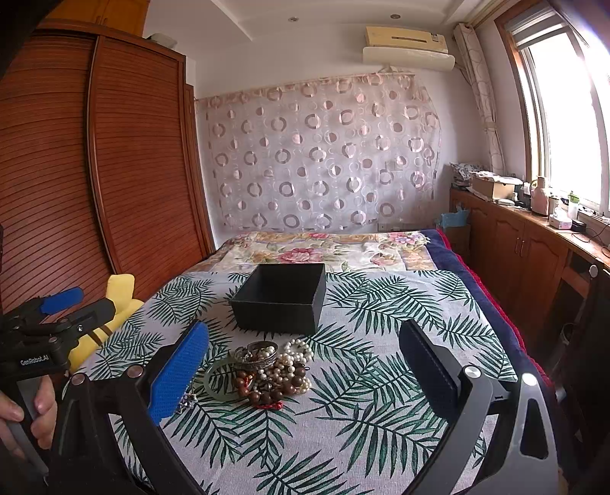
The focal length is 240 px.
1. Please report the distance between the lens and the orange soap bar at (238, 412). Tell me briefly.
I'd need a view that shows the orange soap bar, and this one doesn't.
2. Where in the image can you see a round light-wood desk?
This image doesn't seem to have a round light-wood desk in it.
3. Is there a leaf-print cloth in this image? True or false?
True.
